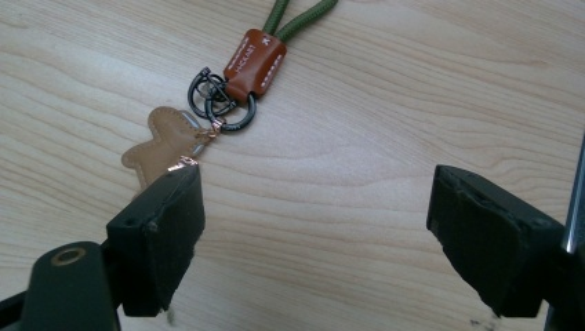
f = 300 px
The depth at the spot at [72, 88] is 16.3 centimetres.
From where the picture was taken, the keychain located at [228, 88] is about 16.1 centimetres away.
The estimated distance from the spot at [106, 128] to the keychain located at [228, 88] is 7.0 centimetres.
Going straight from the spot at [298, 242] to the spot at [449, 115] covers 11.8 centimetres.
